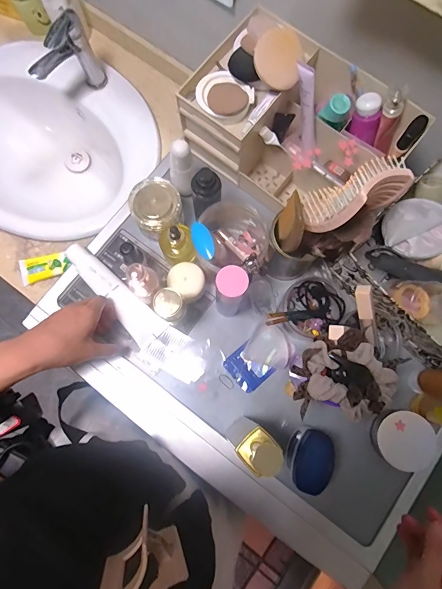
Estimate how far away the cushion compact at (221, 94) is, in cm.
46.9
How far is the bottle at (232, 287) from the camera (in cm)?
45.7
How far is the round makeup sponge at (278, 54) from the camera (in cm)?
44.4
